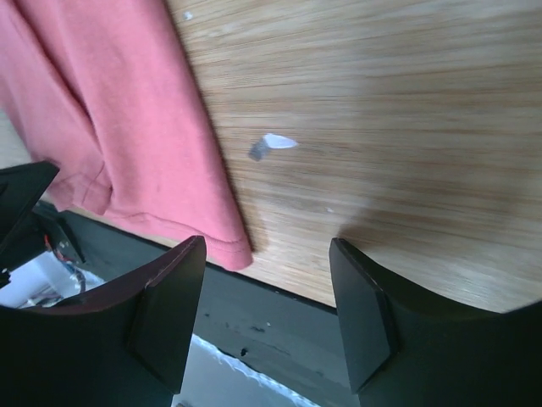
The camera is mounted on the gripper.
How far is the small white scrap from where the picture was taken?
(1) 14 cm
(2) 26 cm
1
